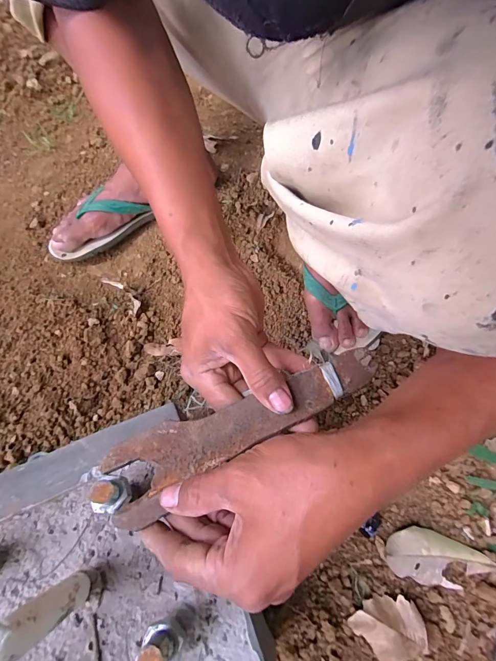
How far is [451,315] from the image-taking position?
13.1cm

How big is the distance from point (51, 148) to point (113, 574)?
0.669 metres

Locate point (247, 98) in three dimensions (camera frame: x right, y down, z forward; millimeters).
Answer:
(-1, -261, 402)

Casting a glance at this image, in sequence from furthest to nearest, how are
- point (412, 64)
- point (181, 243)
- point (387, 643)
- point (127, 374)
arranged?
point (127, 374), point (387, 643), point (181, 243), point (412, 64)

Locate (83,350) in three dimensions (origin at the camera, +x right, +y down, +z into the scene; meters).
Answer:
(-0.205, 0.025, 0.445)

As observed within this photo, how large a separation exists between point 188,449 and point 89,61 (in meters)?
0.308

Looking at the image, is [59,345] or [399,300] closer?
[399,300]

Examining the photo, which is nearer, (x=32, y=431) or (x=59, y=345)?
(x=32, y=431)

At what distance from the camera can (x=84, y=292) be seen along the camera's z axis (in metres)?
0.502

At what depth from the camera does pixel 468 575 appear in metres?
0.365

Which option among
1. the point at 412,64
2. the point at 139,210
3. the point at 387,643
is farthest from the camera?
the point at 139,210

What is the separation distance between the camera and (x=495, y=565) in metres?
0.366

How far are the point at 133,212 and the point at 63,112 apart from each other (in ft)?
1.139

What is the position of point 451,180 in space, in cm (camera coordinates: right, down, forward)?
(6.0, -4.4, 10.5)

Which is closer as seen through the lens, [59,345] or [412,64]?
[412,64]

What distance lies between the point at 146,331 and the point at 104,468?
24.8 cm

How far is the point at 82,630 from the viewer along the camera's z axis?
0.781 feet

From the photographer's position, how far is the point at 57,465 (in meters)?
0.287

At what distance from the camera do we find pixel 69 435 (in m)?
0.401

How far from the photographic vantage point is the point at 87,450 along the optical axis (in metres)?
0.292

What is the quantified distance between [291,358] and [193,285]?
9.9cm

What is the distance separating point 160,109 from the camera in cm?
28.8

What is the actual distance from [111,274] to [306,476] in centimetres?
43.2
